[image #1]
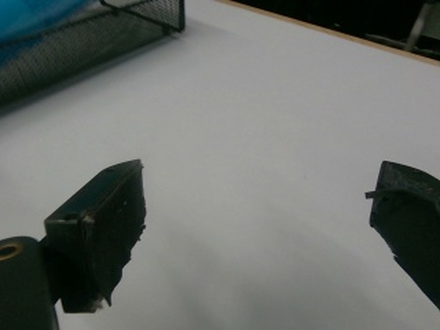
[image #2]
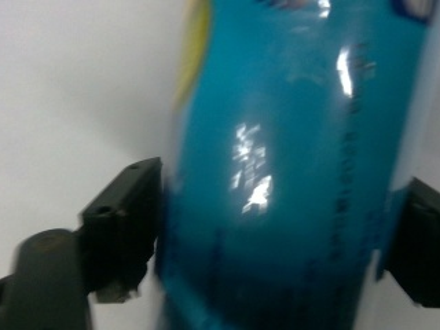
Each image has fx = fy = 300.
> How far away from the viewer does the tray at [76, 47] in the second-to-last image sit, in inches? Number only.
11.4
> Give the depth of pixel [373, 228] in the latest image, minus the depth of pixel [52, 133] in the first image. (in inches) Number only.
-7.7
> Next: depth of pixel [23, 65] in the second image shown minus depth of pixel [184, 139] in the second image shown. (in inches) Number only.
1.9
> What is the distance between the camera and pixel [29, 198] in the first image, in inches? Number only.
8.2
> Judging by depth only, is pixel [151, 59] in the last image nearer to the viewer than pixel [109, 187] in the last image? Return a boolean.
False
